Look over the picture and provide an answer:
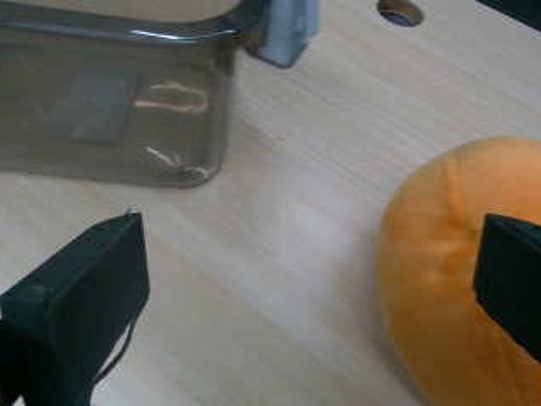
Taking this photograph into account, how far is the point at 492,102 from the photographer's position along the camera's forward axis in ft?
1.045

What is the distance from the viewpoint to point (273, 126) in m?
0.277

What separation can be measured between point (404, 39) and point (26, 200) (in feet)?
1.119

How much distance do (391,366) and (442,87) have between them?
242mm

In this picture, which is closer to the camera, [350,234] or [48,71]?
[350,234]

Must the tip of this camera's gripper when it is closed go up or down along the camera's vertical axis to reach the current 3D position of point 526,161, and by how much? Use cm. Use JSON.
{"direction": "up", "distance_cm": 2.3}

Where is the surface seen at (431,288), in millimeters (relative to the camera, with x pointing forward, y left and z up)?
(147, -65, -35)

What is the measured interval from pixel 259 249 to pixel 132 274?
0.500 ft

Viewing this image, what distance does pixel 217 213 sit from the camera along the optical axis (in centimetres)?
23.7

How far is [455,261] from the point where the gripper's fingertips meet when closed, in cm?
7.0

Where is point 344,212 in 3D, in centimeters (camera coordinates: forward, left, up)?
(24.8, -5.0, -0.6)

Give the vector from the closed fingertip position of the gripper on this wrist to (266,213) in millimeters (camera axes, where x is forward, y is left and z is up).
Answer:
(129, 14, -1)

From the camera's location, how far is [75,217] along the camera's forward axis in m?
0.227

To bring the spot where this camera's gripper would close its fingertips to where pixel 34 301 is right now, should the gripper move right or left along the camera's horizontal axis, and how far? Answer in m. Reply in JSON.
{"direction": "left", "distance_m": 0.045}

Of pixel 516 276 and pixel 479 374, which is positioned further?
pixel 479 374

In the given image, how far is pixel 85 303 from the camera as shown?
6.2cm

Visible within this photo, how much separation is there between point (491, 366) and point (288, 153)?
0.592 ft

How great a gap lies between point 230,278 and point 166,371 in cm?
5.9

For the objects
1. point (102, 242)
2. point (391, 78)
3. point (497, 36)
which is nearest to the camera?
point (102, 242)

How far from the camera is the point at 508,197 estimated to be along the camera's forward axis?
0.448 ft

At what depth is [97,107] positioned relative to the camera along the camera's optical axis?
266 millimetres

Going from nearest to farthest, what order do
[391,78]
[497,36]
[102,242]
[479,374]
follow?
[102,242]
[479,374]
[391,78]
[497,36]

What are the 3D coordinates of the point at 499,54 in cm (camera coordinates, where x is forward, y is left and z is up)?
(35.3, -22.5, 14.5)

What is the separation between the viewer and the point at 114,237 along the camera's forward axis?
0.072 meters

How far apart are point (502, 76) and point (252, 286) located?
0.308m

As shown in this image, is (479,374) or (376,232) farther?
(376,232)

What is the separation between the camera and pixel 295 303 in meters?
0.215
